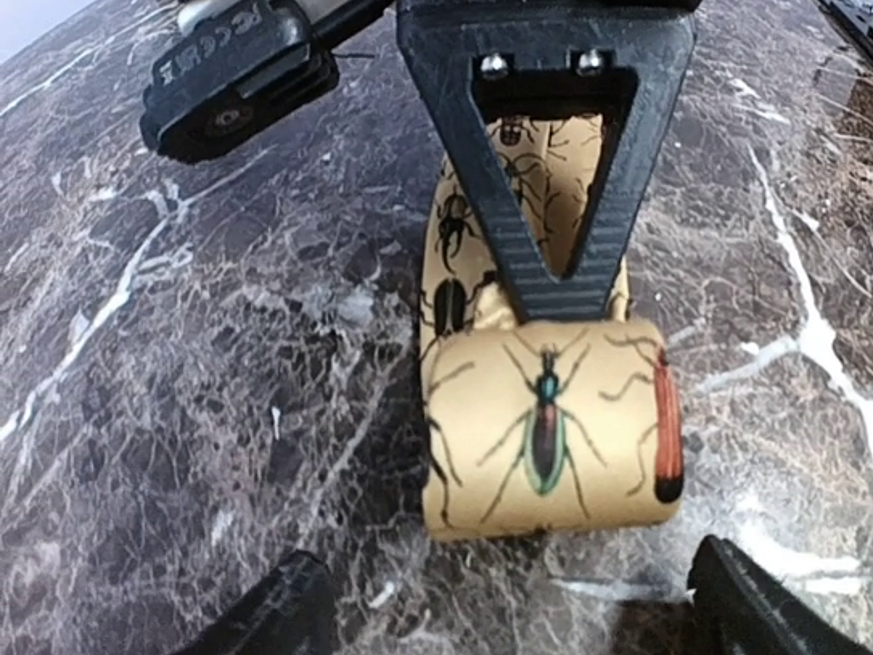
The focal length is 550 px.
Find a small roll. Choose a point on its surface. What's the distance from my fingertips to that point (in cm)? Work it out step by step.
Where the fingertips would meet: pixel (514, 578), depth ≈ 9.2 cm
Small roll: pixel (555, 427), depth ≈ 8.2 cm
Forward = object depth − fingertip depth = 8.2 − 9.2 = -1.0 cm
Right of the fingertips ≈ 0.6 cm
Down from the fingertips ≈ -3.3 cm
Distance = √(forward² + right² + down²) = √((-1.0)² + 0.6² + (-3.3)²) = 3.5 cm
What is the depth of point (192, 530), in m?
0.104
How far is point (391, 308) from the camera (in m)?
0.150
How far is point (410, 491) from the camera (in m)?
0.114
